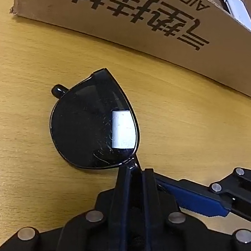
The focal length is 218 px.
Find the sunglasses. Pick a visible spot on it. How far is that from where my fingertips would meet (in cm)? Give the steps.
Where the fingertips would meet: pixel (135, 170), depth ≈ 13.1 cm
Sunglasses: pixel (94, 125), depth ≈ 13.3 cm
Ahead = object depth - fingertip depth = 13.3 - 13.1 = 0.2 cm
Right of the fingertips ≈ -2.5 cm
Down from the fingertips ≈ -2.7 cm
Straight-line distance = √(ahead² + right² + down²) = √(0.2² + (-2.5)² + (-2.7)²) = 3.7 cm
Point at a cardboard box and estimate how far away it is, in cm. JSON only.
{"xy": [135, 11], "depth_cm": 14.6}
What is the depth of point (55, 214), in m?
0.113
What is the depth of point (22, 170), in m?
0.113
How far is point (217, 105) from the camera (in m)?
0.230
